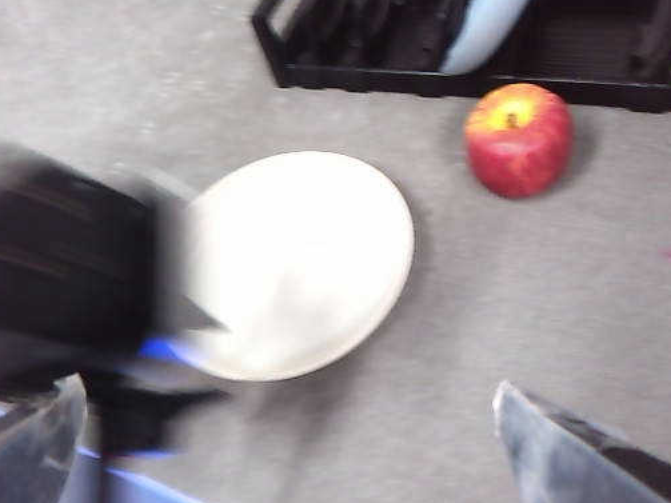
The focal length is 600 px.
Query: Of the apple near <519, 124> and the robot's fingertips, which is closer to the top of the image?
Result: the apple near <519, 124>
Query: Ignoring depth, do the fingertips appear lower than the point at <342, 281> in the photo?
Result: yes
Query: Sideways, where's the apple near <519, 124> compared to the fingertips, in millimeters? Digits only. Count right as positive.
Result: 148
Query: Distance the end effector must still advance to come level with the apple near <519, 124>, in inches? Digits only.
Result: 11.4
